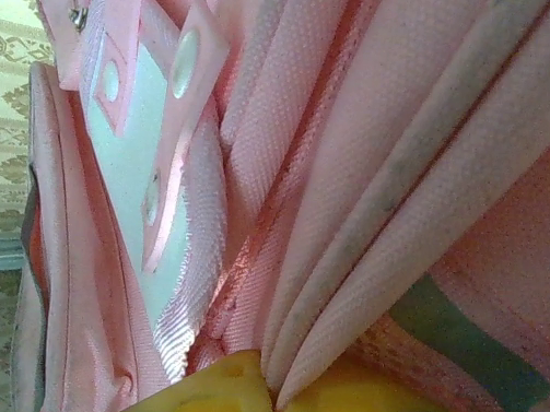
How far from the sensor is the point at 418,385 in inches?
2.81

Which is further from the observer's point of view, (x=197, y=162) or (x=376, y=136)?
(x=197, y=162)

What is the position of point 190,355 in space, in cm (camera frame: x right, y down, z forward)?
(-1.8, 3.2, 9.1)

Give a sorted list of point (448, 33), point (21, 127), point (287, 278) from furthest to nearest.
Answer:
point (21, 127)
point (287, 278)
point (448, 33)

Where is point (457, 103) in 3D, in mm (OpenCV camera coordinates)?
(22, -12, 52)

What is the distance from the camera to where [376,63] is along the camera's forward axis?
0.061m

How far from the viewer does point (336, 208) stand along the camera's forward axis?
6.6 cm

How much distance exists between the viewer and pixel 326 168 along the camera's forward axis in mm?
68

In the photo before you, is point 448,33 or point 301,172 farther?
point 301,172

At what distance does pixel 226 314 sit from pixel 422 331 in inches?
1.51

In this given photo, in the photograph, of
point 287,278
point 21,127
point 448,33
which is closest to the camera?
point 448,33

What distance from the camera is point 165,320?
9.2 cm

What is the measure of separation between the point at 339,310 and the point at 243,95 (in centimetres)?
4.3

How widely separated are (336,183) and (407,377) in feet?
0.116

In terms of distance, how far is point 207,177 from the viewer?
8.4 centimetres

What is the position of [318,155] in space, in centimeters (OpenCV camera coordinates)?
(0.7, -0.8, 7.1)

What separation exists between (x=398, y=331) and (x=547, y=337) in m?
0.021

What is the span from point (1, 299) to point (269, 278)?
792 mm

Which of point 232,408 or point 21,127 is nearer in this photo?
point 232,408

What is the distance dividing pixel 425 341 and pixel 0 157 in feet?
2.090

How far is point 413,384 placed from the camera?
72mm

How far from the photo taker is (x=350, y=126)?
64 millimetres

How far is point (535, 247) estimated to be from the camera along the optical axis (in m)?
0.059
